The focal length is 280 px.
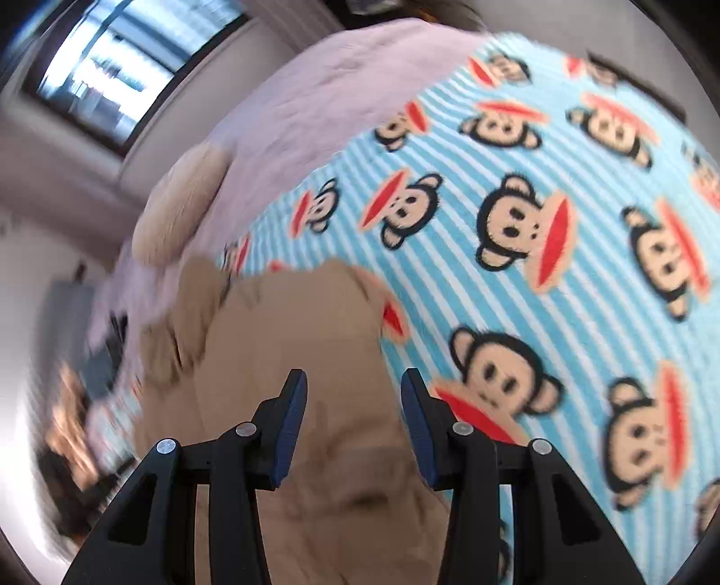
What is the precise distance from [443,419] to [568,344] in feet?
0.37

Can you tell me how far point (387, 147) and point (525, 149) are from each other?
0.16 meters

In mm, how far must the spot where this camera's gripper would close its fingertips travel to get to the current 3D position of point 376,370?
57

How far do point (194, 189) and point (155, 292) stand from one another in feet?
1.07

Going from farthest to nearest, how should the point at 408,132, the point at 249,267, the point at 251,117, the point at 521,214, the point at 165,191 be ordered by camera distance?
the point at 251,117
the point at 165,191
the point at 249,267
the point at 408,132
the point at 521,214

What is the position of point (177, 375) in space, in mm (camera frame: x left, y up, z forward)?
(263, -105, 351)

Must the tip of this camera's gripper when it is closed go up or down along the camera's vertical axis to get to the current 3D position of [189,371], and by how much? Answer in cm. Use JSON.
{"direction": "down", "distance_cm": 5.6}

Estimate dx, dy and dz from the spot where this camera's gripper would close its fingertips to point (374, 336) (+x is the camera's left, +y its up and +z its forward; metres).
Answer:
(-0.015, 0.015, 0.065)

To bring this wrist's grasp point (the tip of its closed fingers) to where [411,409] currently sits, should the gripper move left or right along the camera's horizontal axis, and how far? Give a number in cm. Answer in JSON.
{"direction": "right", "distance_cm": 2.2}

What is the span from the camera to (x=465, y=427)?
74 millimetres

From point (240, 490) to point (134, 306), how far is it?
1044 mm

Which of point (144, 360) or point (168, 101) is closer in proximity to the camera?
point (144, 360)

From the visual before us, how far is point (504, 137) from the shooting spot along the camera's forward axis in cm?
18.4

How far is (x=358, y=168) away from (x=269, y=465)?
1.027 ft

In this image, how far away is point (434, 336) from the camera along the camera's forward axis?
0.590 feet

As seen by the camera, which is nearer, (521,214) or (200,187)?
(521,214)

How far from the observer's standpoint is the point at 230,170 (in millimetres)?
567

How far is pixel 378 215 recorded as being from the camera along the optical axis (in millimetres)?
247

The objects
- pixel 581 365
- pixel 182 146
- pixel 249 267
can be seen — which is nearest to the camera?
pixel 581 365

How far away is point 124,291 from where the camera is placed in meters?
0.98

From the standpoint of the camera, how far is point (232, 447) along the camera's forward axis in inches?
2.60

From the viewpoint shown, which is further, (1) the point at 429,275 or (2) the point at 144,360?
(2) the point at 144,360

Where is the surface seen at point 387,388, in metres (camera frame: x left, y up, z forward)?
(-0.024, -0.054, 0.175)

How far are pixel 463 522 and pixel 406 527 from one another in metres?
0.13

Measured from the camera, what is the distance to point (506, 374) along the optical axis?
145mm

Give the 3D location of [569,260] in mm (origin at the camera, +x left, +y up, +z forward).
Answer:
(-140, 29, 135)

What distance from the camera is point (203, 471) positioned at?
62 mm
